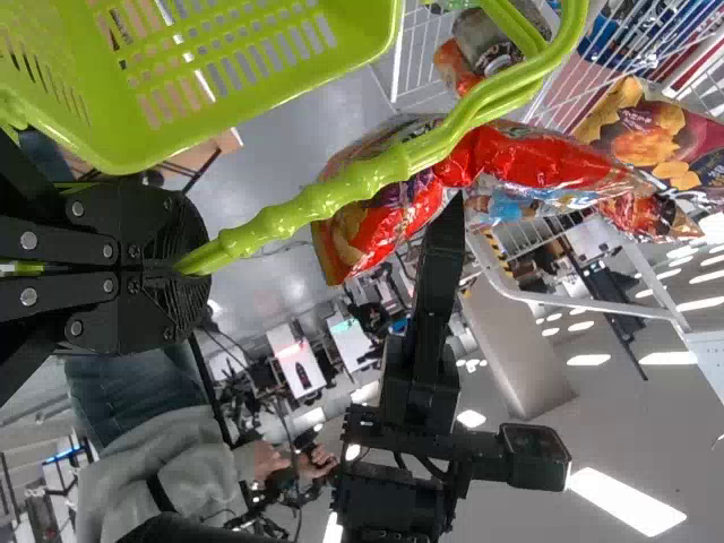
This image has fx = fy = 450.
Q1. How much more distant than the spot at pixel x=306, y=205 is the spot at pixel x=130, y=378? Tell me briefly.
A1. 91.3 cm, approximately.

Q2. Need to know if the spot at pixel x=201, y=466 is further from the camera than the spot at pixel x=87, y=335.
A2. Yes.

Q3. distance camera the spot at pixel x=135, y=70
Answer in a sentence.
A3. The camera is 32.4 cm from the spot at pixel x=135, y=70.

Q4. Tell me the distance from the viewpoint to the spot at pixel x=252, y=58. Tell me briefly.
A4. Looks like 32.9 cm.

